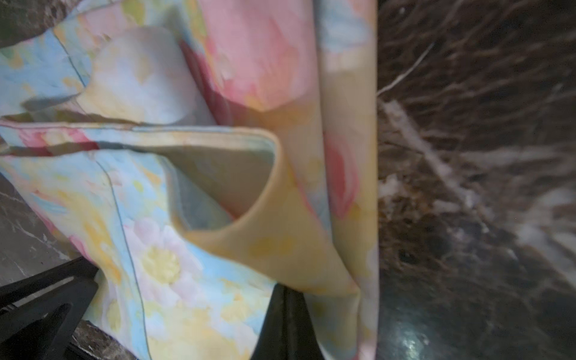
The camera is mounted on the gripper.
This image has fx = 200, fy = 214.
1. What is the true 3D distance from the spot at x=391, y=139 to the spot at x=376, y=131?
6 mm
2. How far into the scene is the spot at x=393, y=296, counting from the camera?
82 mm
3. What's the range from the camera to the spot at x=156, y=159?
79 mm
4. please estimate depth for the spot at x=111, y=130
85 mm
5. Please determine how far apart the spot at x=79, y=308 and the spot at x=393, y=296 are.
212 mm
